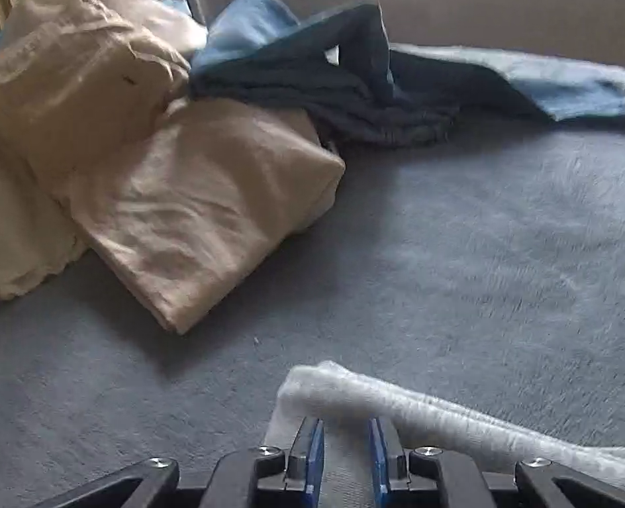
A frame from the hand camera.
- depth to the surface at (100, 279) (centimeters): 39
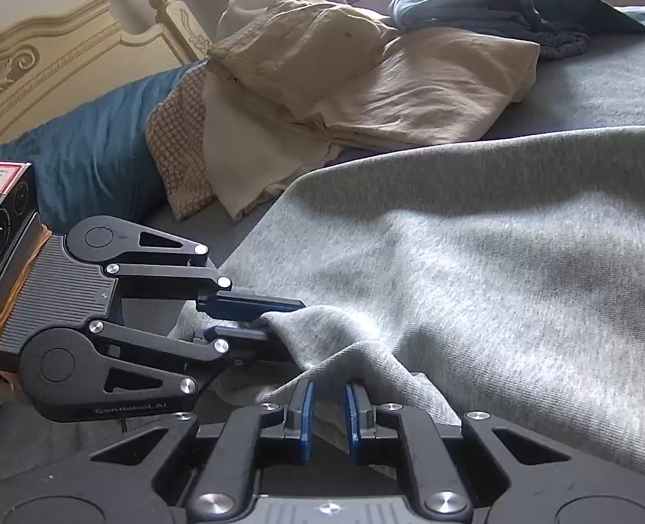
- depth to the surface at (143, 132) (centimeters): 72
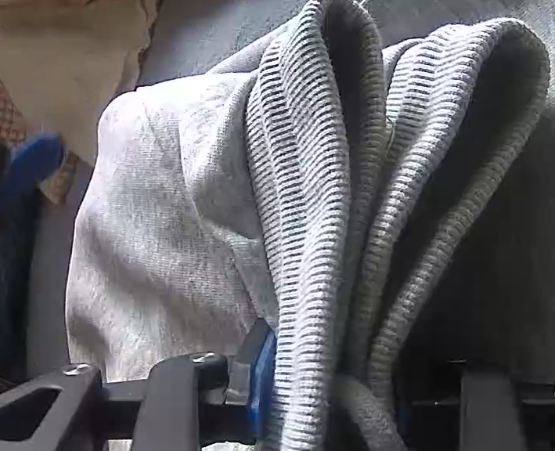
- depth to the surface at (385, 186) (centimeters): 10
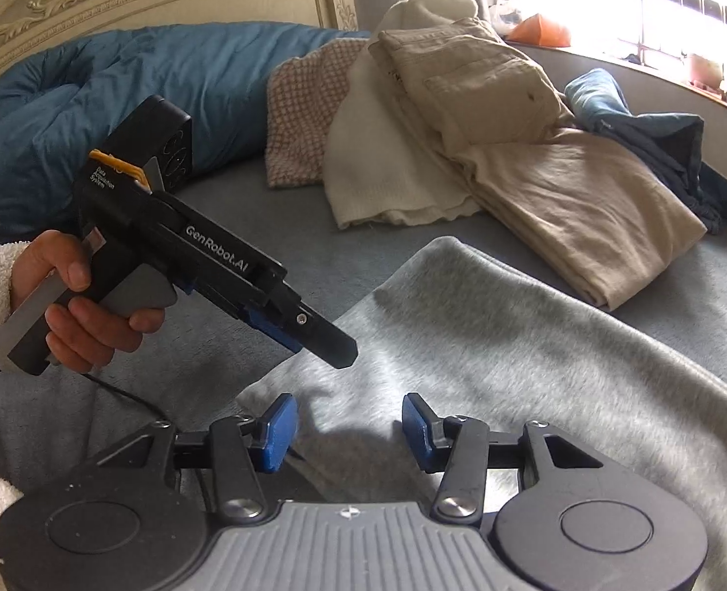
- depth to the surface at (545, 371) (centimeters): 20
